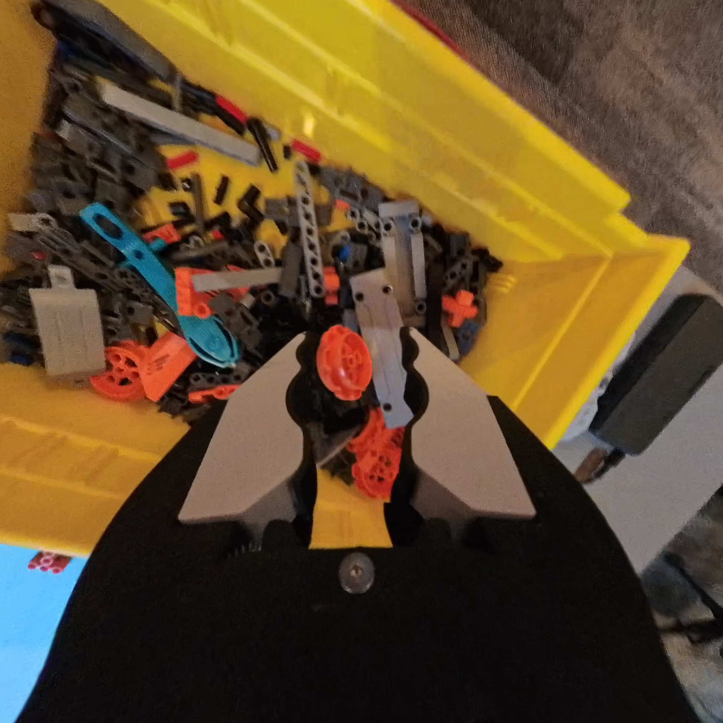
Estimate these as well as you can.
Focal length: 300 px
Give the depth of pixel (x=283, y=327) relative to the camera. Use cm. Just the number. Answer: 18.9
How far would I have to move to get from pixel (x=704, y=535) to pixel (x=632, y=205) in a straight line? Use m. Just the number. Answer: 1.724
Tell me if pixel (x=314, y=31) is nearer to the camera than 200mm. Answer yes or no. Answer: Yes.
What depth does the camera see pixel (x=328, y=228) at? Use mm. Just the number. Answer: 188
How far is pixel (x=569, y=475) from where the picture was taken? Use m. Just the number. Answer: 0.071
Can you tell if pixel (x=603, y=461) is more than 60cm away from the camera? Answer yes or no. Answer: No.
